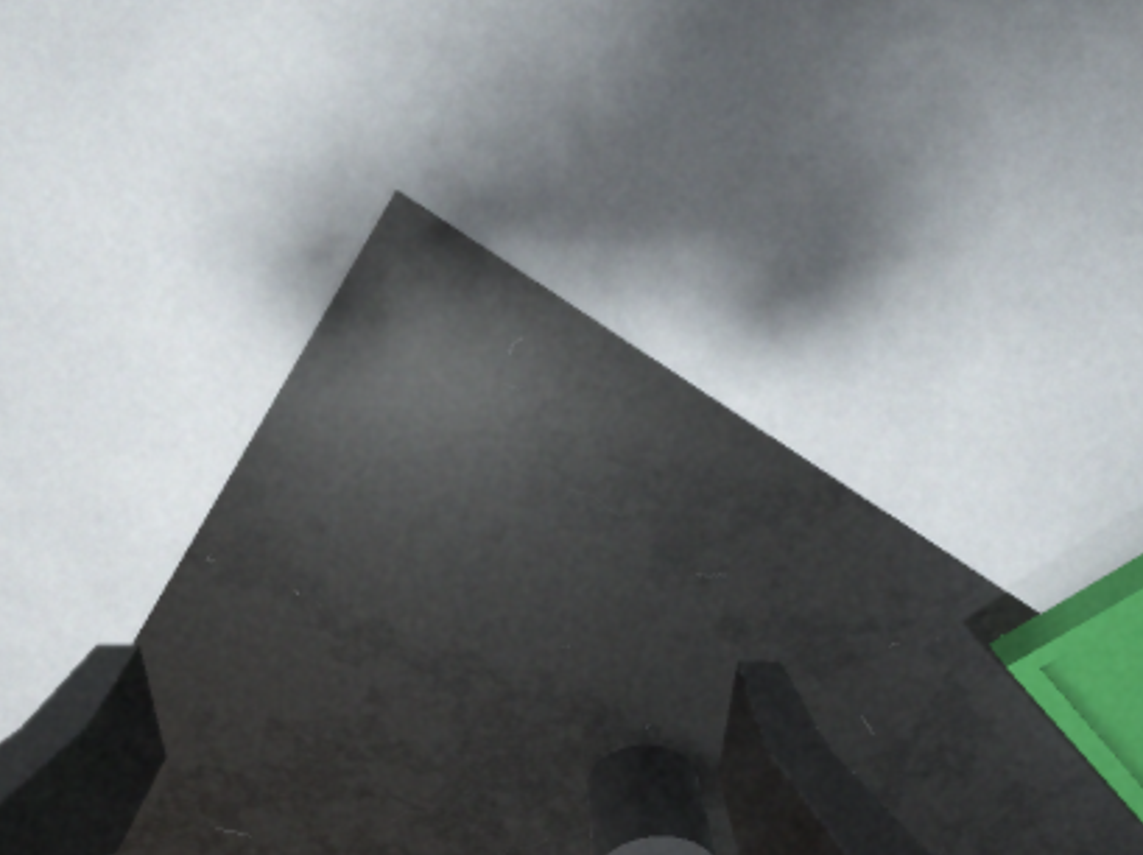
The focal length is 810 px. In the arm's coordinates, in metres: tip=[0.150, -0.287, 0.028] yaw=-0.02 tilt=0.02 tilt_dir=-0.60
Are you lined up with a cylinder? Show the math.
Cylinder: at (649, 834)
Where the gripper would land: (478, 399)
Gap right in the image: about 0.055 m
Gap up in the image: about -0.131 m
Image right, in the arm's axes = (cos(yaw), sin(yaw)) = (cos(-0.02), sin(-0.02)) = (1.000, -0.020)
Image up, in the arm's axes = (-sin(yaw), cos(yaw)) = (0.020, 1.000)
Move = gap right * image right + gap up * image up = 0.055 * (1.000, -0.020) + (-0.131) * (0.020, 1.000) = (0.052, -0.132) m
Goal = tip + move = (0.150, -0.287) + (0.052, -0.132) = (0.202, -0.419) m
Length of the move = sqrt(0.052^2 + (-0.132)^2) = 0.142 m
Lined up (within 0.02 m)? 0.142 >= 0.02, so no
